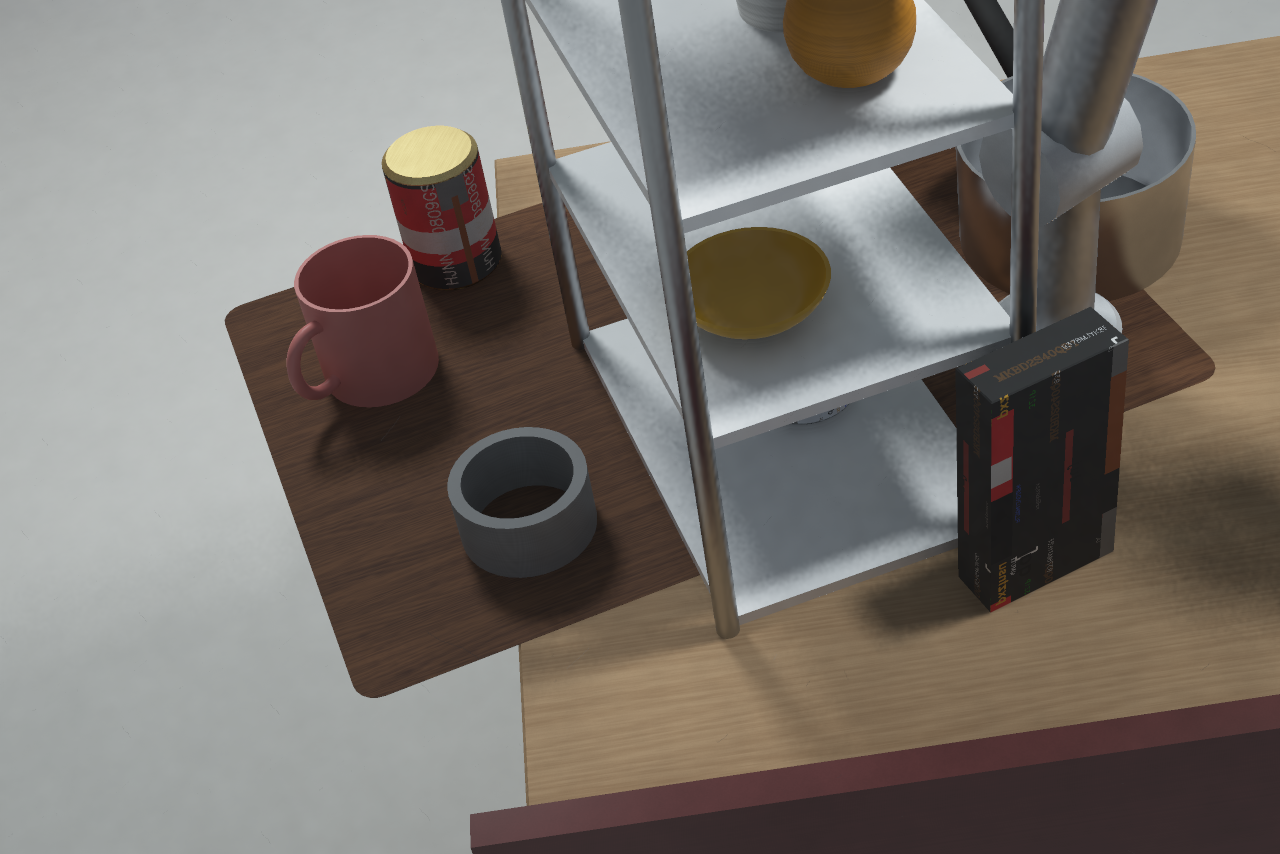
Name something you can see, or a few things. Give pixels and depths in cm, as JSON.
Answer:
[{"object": "mug", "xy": [368, 337], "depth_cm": 131.8}, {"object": "can", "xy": [442, 206], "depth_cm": 139.1}]

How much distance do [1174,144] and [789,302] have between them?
16.30 inches

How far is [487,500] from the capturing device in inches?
50.16

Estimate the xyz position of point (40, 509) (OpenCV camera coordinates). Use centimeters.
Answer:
(-72.6, 10.0, 223.6)

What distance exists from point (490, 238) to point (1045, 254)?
44.6cm

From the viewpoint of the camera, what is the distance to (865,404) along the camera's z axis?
128.7 cm

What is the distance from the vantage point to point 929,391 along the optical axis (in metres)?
1.288

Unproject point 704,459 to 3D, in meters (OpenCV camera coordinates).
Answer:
(0.037, 0.019, 1.053)

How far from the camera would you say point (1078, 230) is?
3.928 feet

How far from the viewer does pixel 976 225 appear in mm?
1352

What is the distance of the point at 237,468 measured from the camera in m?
2.243

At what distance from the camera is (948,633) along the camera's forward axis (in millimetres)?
1145

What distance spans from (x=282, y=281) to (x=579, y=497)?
4.550 ft

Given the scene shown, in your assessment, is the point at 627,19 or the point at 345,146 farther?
the point at 345,146

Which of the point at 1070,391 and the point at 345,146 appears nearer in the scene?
the point at 1070,391

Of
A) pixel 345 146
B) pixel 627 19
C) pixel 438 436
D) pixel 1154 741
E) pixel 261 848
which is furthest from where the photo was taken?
pixel 345 146

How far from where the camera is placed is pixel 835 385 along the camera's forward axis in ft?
3.524

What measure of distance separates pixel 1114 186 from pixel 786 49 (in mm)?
479
